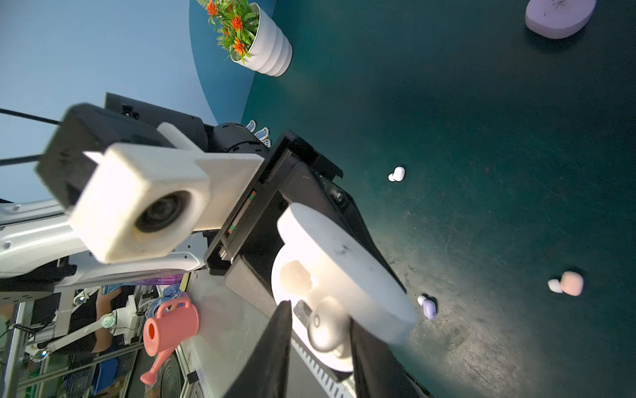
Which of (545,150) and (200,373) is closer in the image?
(545,150)

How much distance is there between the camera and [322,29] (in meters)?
0.52

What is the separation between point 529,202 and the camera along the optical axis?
25.8 centimetres

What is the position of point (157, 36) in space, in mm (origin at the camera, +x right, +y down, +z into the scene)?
(-409, -341, 558)

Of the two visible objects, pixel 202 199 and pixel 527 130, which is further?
pixel 527 130

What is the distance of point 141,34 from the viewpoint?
0.54 m

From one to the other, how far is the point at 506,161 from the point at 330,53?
1.285 ft

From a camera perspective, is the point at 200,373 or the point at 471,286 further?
the point at 200,373

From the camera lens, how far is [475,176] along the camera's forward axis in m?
0.29

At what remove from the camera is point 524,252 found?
0.838ft

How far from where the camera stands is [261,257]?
0.13 m

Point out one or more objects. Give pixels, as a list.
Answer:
- white earbud [323, 332]

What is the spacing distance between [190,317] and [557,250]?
881 millimetres

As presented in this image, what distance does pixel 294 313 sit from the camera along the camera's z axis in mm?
101

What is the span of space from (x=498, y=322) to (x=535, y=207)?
0.436ft

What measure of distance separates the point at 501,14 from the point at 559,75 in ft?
0.36

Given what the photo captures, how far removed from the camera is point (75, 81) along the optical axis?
50.1cm

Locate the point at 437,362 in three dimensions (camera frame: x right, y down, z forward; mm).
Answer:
(157, 224, 297)
